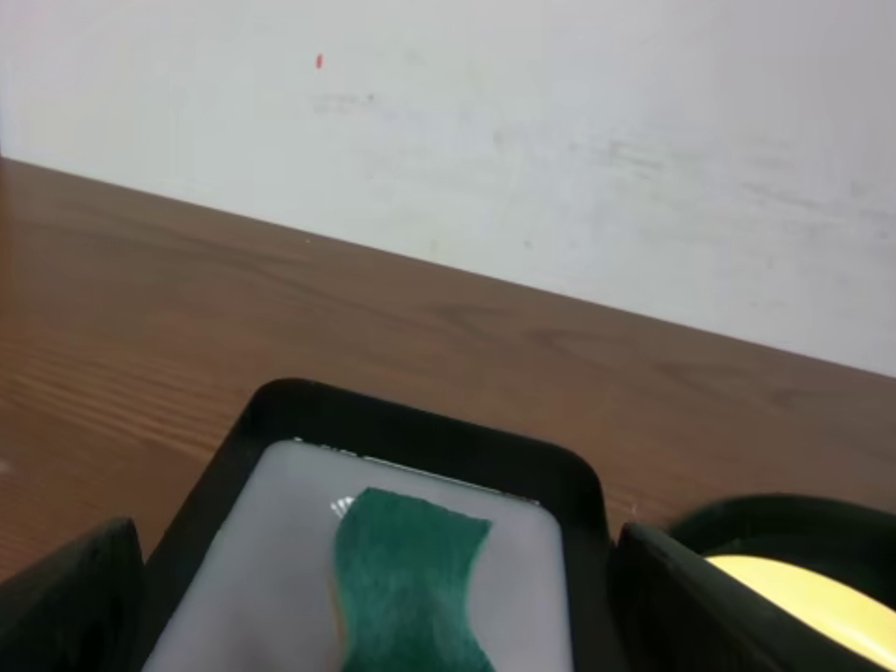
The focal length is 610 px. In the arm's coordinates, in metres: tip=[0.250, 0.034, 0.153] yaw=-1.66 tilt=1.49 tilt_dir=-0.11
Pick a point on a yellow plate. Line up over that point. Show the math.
Yellow plate: pixel (840, 613)
Where the gripper would land: below the image
Error right in the image ≈ 0.259 m
Error up in the image ≈ 0.119 m
Image right, in the arm's axes = (cos(yaw), sin(yaw)) = (cos(-1.66), sin(-1.66)) = (-0.089, -0.996)
Image up, in the arm's axes = (-sin(yaw), cos(yaw)) = (0.996, -0.089)
Move = error right × image right + error up × image up = 0.259 × (-0.089, -0.996) + 0.119 × (0.996, -0.089) = (0.095, -0.269) m
New position = tip + move = (0.250, 0.034) + (0.095, -0.269) = (0.345, -0.235) m
Distance to move = √(0.095² + (-0.269)²) = 0.285 m
Already lined up (within 0.02 m)? 0.285 ≥ 0.02, so no
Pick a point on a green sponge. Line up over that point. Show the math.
Green sponge: pixel (407, 544)
Where the gripper would land: below the image
Error right in the image ≈ 0.039 m
Error up in the image ≈ 0.119 m
Image right, in the arm's axes = (cos(yaw), sin(yaw)) = (cos(-1.66), sin(-1.66)) = (-0.089, -0.996)
Image up, in the arm's axes = (-sin(yaw), cos(yaw)) = (0.996, -0.089)
Move = error right × image right + error up × image up = 0.039 × (-0.089, -0.996) + 0.119 × (0.996, -0.089) = (0.115, -0.049) m
New position = tip + move = (0.250, 0.034) + (0.115, -0.049) = (0.365, -0.015) m
Distance to move = √(0.115² + (-0.049)²) = 0.125 m
Already lined up (within 0.02 m)? 0.125 ≥ 0.02, so no
